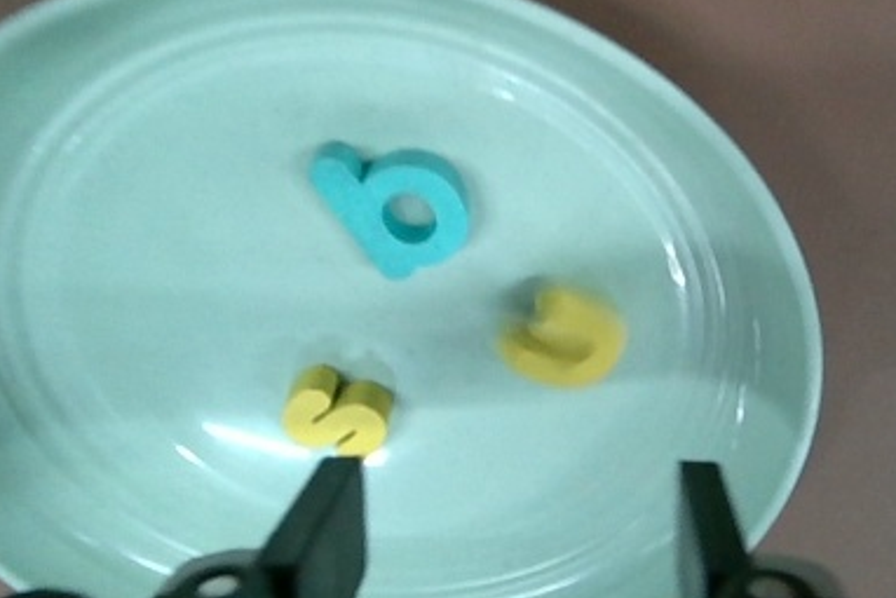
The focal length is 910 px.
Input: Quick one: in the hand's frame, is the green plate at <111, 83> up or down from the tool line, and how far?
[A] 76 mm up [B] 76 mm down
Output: [A]
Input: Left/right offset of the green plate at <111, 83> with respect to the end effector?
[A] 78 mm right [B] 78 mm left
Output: [B]
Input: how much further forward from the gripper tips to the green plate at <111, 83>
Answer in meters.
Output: 0.015 m.
